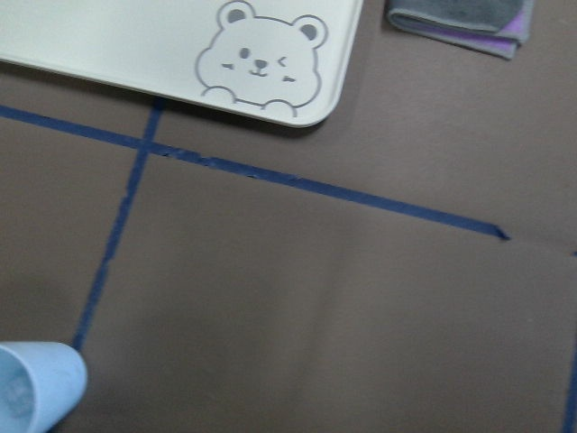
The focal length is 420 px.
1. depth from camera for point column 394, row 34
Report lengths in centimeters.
37.8 cm.
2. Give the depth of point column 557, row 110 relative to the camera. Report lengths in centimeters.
36.6 cm.
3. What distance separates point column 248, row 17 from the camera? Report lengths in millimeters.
381 mm.
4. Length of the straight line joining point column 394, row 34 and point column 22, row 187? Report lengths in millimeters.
353 mm.
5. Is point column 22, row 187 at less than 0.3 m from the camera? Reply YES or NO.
NO.
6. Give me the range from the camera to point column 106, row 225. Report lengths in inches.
13.8 in.
